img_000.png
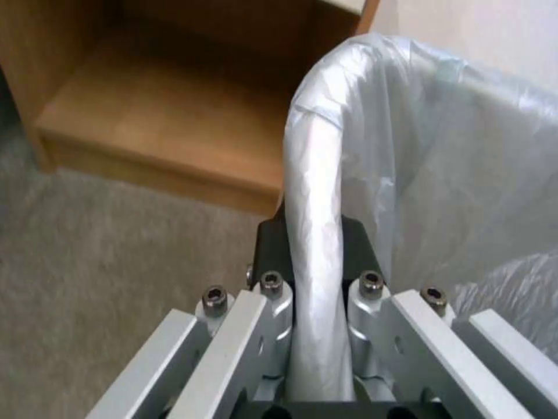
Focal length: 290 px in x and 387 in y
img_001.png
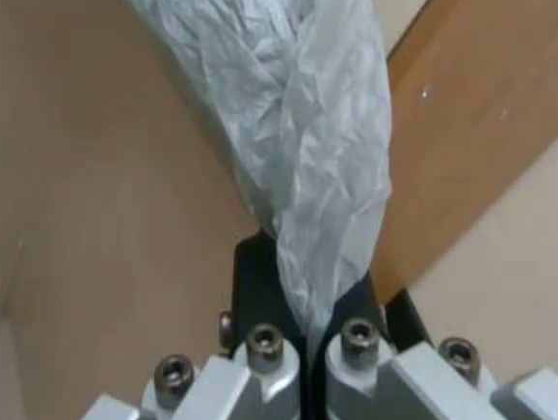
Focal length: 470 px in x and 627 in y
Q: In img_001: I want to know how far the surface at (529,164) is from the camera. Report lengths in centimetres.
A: 52.3 centimeters
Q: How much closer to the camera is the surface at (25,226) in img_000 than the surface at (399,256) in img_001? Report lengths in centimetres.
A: 16.3 centimeters
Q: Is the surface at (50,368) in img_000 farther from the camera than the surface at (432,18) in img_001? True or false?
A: true
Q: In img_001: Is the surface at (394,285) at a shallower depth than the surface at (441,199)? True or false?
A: false
